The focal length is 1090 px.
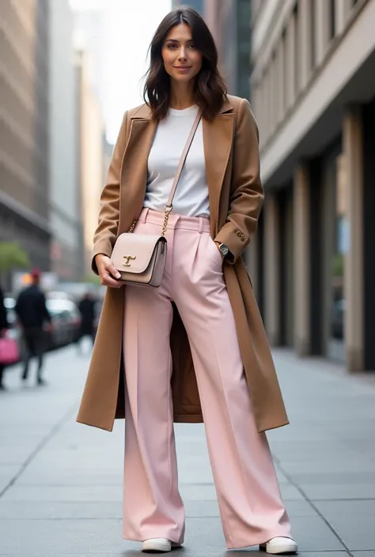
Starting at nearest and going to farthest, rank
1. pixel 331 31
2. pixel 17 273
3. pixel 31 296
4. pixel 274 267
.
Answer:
pixel 31 296, pixel 331 31, pixel 274 267, pixel 17 273

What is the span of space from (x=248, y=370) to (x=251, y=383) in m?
0.05

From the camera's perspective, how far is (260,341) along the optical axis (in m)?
4.16

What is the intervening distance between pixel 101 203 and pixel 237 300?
73 cm

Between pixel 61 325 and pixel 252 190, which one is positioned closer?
pixel 252 190

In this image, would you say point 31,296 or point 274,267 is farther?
point 274,267

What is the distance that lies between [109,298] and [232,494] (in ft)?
2.91

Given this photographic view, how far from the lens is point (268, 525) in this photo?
13.3ft

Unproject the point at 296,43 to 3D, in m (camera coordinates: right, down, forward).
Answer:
(2.52, -5.44, 25.16)

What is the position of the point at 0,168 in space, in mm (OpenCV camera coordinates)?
(-13343, -7842, 77500)

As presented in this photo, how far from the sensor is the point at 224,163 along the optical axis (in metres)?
4.20

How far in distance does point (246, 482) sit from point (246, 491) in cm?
4

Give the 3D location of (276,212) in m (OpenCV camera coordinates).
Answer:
(2.58, -1.90, 31.45)

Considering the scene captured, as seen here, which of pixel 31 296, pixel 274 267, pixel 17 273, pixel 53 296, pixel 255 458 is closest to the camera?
pixel 255 458

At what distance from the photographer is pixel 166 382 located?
4.25m

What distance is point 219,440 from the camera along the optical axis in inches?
162

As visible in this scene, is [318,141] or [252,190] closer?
[252,190]

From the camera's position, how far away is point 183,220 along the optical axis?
420 centimetres

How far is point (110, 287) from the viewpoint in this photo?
13.9 ft

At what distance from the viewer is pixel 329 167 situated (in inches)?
884

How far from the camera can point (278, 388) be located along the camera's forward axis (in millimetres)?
4141

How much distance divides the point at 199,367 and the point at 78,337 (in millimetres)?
24829

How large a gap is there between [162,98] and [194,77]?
0.49 ft
